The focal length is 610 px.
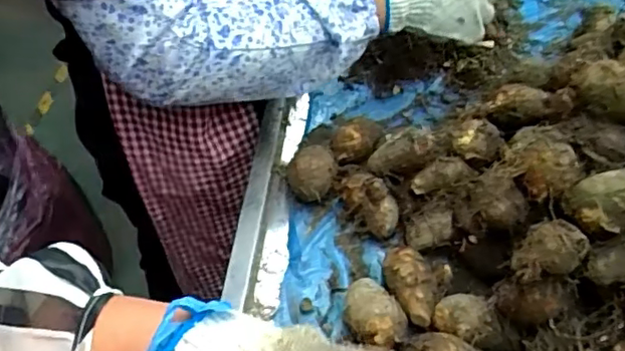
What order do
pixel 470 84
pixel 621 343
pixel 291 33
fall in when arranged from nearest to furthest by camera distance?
pixel 621 343
pixel 291 33
pixel 470 84

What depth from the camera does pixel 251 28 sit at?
1.620 feet

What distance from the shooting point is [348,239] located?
545mm

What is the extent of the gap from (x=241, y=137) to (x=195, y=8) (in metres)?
0.19

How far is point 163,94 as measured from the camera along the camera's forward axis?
497 millimetres

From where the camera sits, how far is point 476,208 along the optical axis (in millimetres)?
443

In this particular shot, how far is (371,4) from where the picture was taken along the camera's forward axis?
21.17 inches

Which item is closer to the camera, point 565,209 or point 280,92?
point 565,209

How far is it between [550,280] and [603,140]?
0.336 ft

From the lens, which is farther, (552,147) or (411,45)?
(411,45)

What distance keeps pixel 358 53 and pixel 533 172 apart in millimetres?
208

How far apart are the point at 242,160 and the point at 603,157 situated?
0.36 meters

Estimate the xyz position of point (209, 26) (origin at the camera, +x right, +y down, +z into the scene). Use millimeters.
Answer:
(-81, -117, 477)

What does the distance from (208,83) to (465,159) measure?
0.23 m

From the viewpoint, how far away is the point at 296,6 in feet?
1.69

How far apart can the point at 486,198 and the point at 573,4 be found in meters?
0.47

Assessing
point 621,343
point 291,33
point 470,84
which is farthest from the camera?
point 470,84

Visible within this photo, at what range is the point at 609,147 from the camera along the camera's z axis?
0.41 meters

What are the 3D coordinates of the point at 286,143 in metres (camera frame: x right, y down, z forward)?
(-0.027, -0.034, 0.643)

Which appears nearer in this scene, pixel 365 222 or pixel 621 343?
pixel 621 343

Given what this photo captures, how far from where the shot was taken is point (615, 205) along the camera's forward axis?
15.60 inches

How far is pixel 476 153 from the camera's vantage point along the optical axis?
52.5 centimetres

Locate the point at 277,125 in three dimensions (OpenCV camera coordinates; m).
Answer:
(-0.035, -0.051, 0.621)
